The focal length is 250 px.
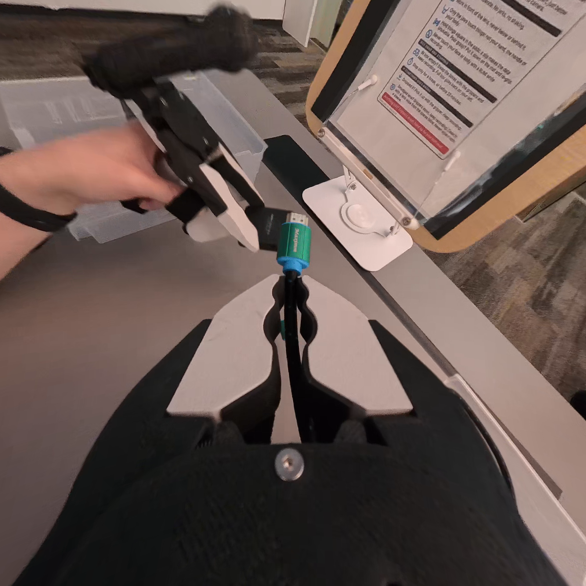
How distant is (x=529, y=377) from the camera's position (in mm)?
454

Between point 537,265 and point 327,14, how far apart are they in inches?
126.60

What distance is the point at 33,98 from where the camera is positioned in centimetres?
34.0

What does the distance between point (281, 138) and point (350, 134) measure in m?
0.274

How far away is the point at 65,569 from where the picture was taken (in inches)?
1.50

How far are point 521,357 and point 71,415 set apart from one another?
2.315 ft

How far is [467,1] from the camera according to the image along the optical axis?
25.7cm

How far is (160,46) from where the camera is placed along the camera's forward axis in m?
0.167

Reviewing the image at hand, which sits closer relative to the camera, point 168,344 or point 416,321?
point 168,344

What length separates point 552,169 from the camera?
0.256m

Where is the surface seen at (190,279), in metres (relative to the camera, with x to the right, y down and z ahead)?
(-0.154, -0.020, 0.369)

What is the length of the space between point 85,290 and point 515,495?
585 millimetres

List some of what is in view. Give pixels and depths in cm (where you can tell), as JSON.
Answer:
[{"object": "switch", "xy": [269, 226], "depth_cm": 27.5}, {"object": "framed sheet", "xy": [444, 79], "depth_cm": 28.7}, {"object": "black HDMI cable", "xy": [291, 317]}]

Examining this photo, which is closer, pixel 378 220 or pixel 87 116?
pixel 87 116

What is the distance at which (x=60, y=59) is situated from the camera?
155.7 centimetres

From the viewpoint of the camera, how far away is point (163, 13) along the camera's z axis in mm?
2066

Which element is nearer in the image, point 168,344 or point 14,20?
point 168,344

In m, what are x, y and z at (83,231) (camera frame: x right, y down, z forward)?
(-0.274, -0.080, 0.321)
